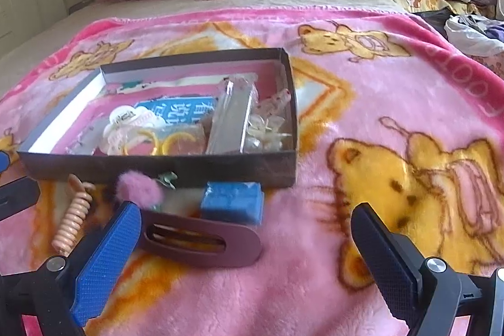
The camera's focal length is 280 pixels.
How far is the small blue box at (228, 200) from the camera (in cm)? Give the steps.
Physical span ≈ 4.3 cm
Opposite edges: (203, 198), (263, 205)
Span in the image = √((263 − 203)² + (205 − 198)²) = 60 px
Depth = focal length × physical span / span in the image = 280 × 4.3 / 60 = 20.1 cm
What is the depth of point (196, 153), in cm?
25.1
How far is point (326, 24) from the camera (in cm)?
56.5
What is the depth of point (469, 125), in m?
0.256
